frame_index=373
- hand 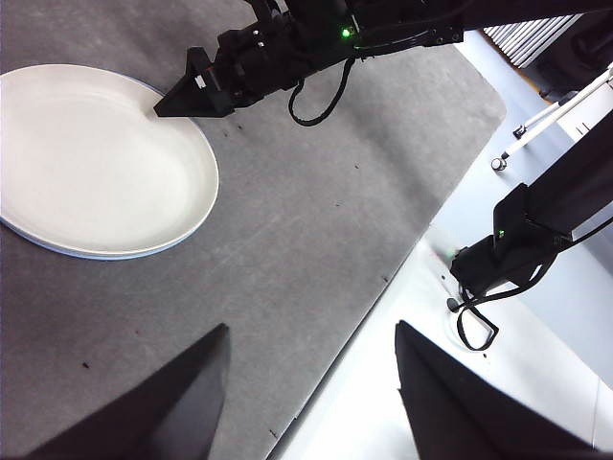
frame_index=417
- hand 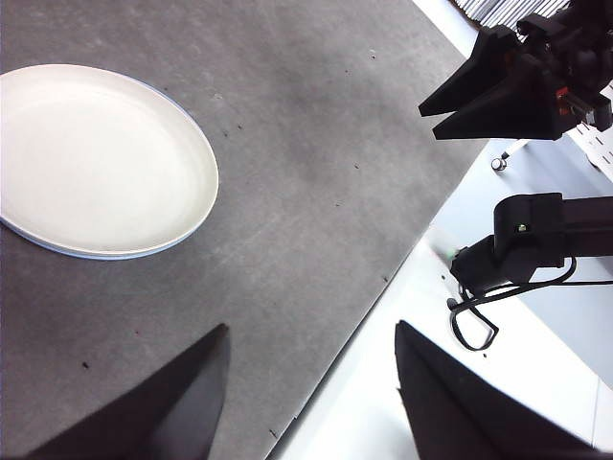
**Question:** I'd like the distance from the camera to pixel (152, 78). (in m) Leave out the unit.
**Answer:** 0.480

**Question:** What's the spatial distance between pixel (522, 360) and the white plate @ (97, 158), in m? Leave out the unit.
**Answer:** 0.555

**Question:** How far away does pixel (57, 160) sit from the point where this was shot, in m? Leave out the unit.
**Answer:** 0.380

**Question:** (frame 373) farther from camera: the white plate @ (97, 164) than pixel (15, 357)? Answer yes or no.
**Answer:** Yes.

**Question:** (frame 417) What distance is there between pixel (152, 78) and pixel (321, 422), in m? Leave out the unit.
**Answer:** 0.396

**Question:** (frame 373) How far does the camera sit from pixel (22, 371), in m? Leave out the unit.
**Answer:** 0.302

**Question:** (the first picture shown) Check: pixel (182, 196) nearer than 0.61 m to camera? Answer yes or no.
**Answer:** Yes.

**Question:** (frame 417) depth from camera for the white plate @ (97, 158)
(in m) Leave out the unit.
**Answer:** 0.400

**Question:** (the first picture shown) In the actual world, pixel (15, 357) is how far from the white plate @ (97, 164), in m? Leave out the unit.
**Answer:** 0.176

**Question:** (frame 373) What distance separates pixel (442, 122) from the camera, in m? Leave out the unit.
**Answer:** 0.764

